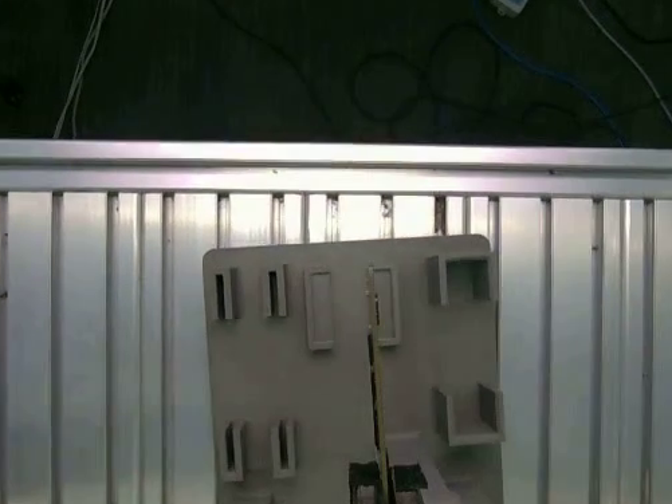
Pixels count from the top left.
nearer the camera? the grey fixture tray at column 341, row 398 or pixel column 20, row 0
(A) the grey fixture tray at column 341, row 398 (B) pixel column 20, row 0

A

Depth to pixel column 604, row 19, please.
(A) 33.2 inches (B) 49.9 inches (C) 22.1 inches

B

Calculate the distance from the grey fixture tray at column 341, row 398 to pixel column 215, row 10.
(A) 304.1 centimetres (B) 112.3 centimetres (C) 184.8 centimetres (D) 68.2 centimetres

B

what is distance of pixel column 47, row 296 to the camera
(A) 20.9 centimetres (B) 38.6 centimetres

B

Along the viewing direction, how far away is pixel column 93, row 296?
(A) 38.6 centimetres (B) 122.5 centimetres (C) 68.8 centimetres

A

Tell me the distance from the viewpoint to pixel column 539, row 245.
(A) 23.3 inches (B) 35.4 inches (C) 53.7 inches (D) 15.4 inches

D

